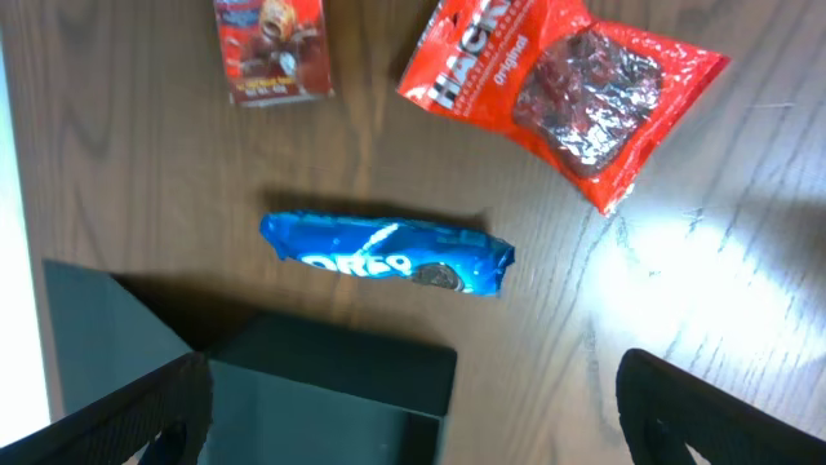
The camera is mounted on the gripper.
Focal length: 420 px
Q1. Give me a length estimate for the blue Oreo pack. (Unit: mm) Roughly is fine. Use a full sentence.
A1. The maximum extent of the blue Oreo pack is roughly 176 mm.

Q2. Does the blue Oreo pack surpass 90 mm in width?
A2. No.

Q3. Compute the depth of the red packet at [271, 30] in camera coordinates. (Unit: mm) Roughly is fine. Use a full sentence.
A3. In this image, the depth of the red packet at [271, 30] is roughly 265 mm.

